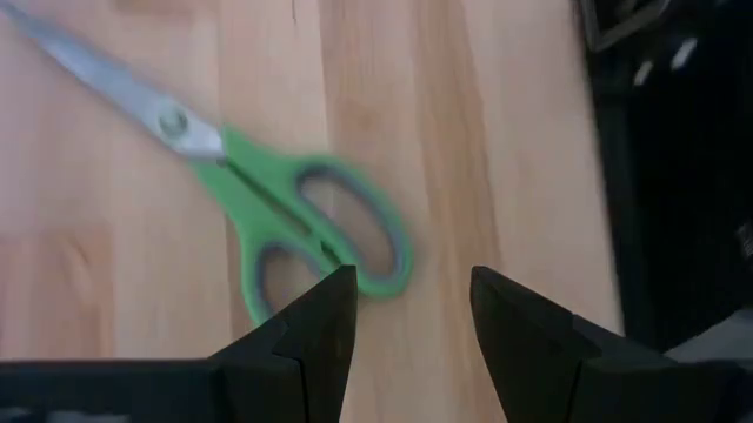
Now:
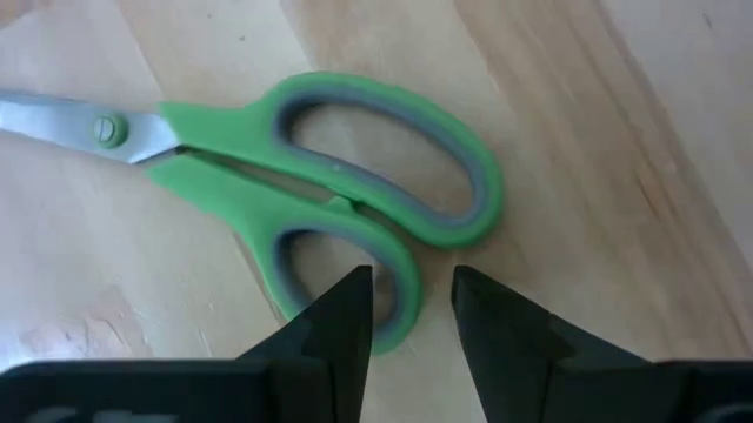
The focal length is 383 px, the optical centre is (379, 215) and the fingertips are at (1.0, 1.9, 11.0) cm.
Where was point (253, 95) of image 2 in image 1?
[286, 149]
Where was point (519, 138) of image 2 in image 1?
[430, 244]
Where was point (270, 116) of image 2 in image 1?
[295, 168]
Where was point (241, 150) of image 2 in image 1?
[267, 182]
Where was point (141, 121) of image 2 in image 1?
[200, 126]
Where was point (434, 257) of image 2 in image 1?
[360, 300]
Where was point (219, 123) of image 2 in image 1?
[261, 158]
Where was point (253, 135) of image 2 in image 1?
[278, 176]
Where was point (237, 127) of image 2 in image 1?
[271, 165]
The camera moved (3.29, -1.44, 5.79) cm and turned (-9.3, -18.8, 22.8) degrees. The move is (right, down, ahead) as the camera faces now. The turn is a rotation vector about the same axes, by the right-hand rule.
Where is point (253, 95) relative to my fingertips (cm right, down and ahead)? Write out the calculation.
Match in image 1: (286, 149)
Lens distortion: small
Corrected for the turn = (286, 149) rotated by (9.3, 18.8, -22.8) degrees = (379, 104)
Parallax in x = 379 − 253 = 126 px
Pixels from centre = 379 − 379 = 0 px
Depth = (focal length × move right − pixels from centre × move ahead) ÷ parallax = (383 × 3.29 − 0 × 5.79) ÷ 126 = (1260.07 − 0) ÷ 126 = 1260.07 ÷ 126 = 10.0 cm
Right of the camera = (x − centre x) × depth ÷ focal length = (253 − 379) × 10.0 ÷ 383 = -3.3 cm
Down from the camera = (y − centre y) × depth ÷ focal length = (95 − 215) × 10.0 ÷ 383 = -3.1 cm
Offset = (right, down, depth) − fingertips = (-3.3, -3.1, 10.0) − (1.0, 1.9, 11.0) = (-4.3, -5.0, -1.0) cm
If I closed now, would that point be between the fingertips? no
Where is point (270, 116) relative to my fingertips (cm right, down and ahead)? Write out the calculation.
Match in image 1: (295, 168)
Lens distortion: small
Corrected for the turn = (295, 168) rotated by (9.3, 18.8, -22.8) degrees = (394, 118)
Parallax in x = 394 − 270 = 124 px
Pixels from centre = 394 − 379 = 15 px
Depth = (focal length × move right − pixels from centre × move ahead) ÷ parallax = (383 × 3.29 − 15 × 5.79) ÷ 124 = (1260.07 − 86.85) ÷ 124 = 1173.22 ÷ 124 = 9.5 cm
Right of the camera = (x − centre x) × depth ÷ focal length = (270 − 379) × 9.5 ÷ 383 = -2.7 cm
Down from the camera = (y − centre y) × depth ÷ focal length = (116 − 215) × 9.5 ÷ 383 = -2.5 cm
Offset = (right, down, depth) − fingertips = (-2.7, -2.5, 9.5) − (1.0, 1.9, 11.0) = (-3.7, -4.4, -1.5) cm
If I closed now, would that point be between the fingertips? no
